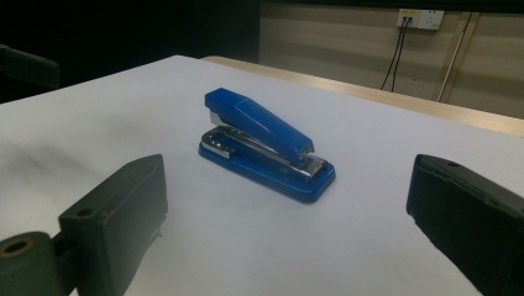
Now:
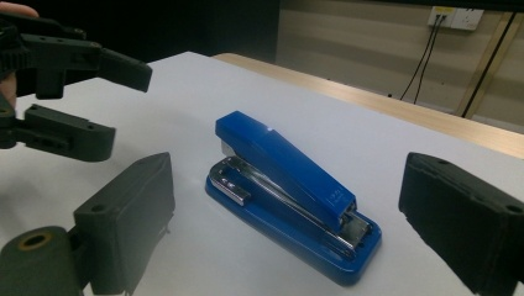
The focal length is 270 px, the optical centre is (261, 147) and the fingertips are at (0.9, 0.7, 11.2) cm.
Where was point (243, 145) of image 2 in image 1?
[226, 110]
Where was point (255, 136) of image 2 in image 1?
[235, 103]
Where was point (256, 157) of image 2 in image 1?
[236, 118]
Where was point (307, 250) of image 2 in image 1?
[278, 183]
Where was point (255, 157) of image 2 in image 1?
[236, 118]
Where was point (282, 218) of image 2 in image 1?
[259, 164]
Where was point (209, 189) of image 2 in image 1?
[201, 151]
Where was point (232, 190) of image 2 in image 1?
[220, 148]
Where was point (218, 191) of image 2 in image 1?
[208, 151]
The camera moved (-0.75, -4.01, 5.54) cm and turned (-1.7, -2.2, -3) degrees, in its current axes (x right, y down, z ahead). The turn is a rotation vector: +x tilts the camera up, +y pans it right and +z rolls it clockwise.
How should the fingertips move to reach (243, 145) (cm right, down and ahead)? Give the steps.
Match in image 1: (226, 110)
Lens distortion: small
Corrected for the turn = (226, 110) rotated by (1.7, 2.2, 3) degrees = (239, 100)
Disparity in y = 100 - 145 = -45 px
Pixels from centre = 100 - 147 = -47 px
Depth = (focal length × move down - pixels from centre × move ahead) / disparity = (270 × (-4.01) - (-47) × 5.54) / (-45) = (-1082.7 - (-260.38)) / (-45) = -822.32 / (-45) = 18.3 cm
Right of the camera = (x - centre x) × depth / focal length = (243 - 261) × 18.3 / 270 = -1.2 cm
Down from the camera = (y - centre y) × depth / focal length = (145 - 147) × 18.3 / 270 = -0.1 cm
Offset = (right, down, depth) - fingertips = (-1.2, -0.1, 18.3) - (0.9, 0.7, 11.2) = (-2.1, -0.8, 7.1) cm
Would the fingertips close on that exact spot? no
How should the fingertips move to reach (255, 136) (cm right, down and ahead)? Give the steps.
Match in image 1: (235, 103)
Lens distortion: small
Corrected for the turn = (235, 103) rotated by (1.7, 2.2, 3) degrees = (248, 94)
Disparity in y = 94 - 136 = -42 px
Pixels from centre = 94 - 147 = -53 px
Depth = (focal length × move down - pixels from centre × move ahead) / disparity = (270 × (-4.01) - (-53) × 5.54) / (-42) = (-1082.7 - (-293.62)) / (-42) = -789.08 / (-42) = 18.8 cm
Right of the camera = (x - centre x) × depth / focal length = (255 - 261) × 18.8 / 270 = -0.4 cm
Down from the camera = (y - centre y) × depth / focal length = (136 - 147) × 18.8 / 270 = -0.8 cm
Offset = (right, down, depth) - fingertips = (-0.4, -0.8, 18.8) - (0.9, 0.7, 11.2) = (-1.3, -1.5, 7.6) cm
Would the fingertips close on that exact spot? no
